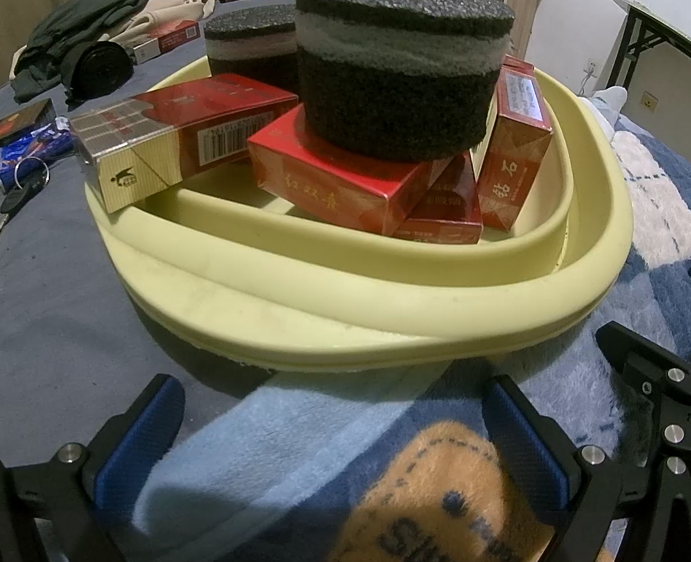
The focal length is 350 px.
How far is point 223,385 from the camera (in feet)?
0.378

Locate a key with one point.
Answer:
(0, 225)

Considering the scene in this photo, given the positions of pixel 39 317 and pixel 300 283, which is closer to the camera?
pixel 300 283

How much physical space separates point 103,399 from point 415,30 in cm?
15.4

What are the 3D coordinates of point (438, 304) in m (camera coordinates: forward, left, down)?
(0.076, -0.020, 0.005)

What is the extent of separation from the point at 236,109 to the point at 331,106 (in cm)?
3.8

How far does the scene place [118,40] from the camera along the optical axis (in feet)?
0.885

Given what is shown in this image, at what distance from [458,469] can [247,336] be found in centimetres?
7.6

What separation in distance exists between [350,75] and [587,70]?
6.757ft

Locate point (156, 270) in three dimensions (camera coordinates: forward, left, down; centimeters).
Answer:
(8.2, 4.9, -0.3)

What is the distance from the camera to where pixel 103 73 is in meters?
0.238

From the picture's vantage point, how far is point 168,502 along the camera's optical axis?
72mm

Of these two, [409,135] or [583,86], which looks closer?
[409,135]

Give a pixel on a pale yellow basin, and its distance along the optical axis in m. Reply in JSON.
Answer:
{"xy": [392, 319], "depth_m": 0.075}

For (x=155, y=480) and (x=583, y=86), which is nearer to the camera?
(x=155, y=480)

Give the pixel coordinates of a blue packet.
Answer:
(32,148)

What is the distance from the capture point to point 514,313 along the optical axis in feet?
0.250

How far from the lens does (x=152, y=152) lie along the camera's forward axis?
0.088 meters

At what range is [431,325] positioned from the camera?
0.246 feet

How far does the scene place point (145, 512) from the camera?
69mm
